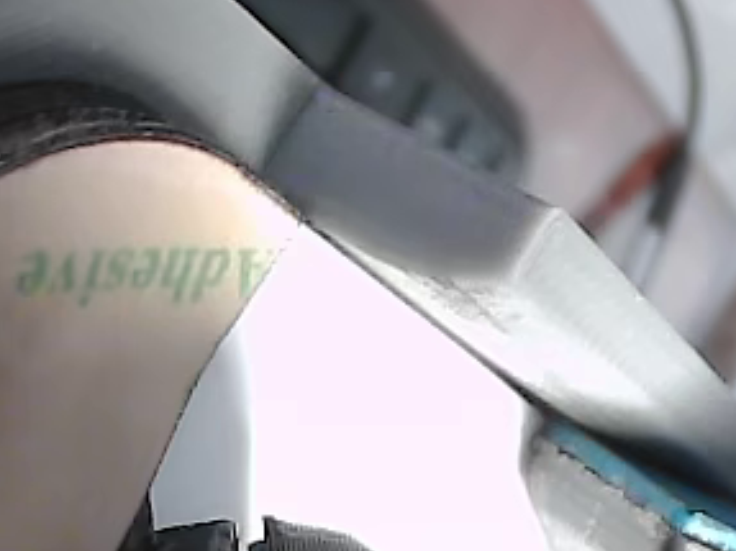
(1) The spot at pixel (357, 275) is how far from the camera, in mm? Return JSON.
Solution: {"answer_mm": 128}
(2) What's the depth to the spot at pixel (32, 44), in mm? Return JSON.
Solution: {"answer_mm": 104}
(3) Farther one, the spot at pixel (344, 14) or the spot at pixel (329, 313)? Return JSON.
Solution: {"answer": "spot at pixel (344, 14)"}
